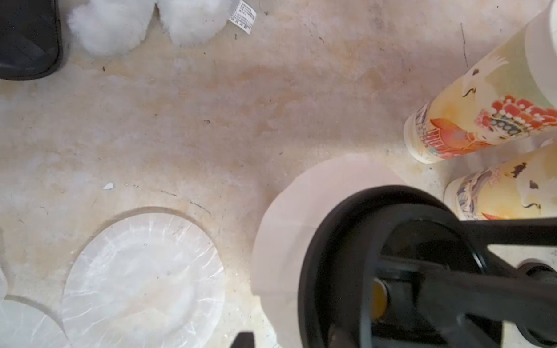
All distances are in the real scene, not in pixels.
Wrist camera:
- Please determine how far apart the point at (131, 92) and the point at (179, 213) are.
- 11.4 centimetres
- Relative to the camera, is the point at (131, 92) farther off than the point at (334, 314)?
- Yes
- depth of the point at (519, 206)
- 25.5 centimetres
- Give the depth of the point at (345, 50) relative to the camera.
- 35.6 centimetres
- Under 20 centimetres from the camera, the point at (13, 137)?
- No
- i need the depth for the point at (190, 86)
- 29.7 centimetres
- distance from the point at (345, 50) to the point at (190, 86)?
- 18.5 centimetres
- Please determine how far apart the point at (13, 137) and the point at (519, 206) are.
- 42.9 centimetres
